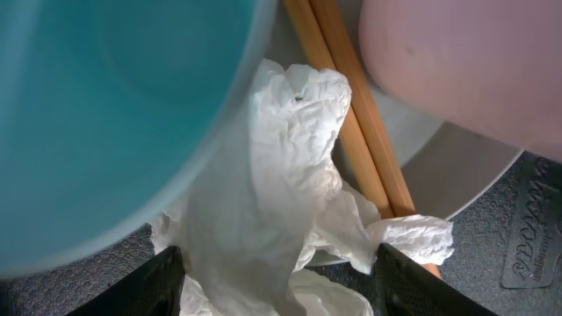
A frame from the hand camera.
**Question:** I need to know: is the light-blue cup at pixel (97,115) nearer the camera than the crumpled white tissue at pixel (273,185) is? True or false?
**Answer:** False.

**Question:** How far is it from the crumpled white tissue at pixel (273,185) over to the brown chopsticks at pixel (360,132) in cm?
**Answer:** 3.8

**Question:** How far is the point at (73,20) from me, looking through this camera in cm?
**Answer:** 10.4

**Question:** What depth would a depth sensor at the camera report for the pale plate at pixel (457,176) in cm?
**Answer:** 11.6

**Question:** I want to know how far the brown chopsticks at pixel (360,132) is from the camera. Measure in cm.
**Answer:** 10.1

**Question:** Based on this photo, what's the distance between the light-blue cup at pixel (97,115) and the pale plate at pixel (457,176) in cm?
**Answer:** 14.6

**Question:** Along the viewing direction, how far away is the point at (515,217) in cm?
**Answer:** 13.6

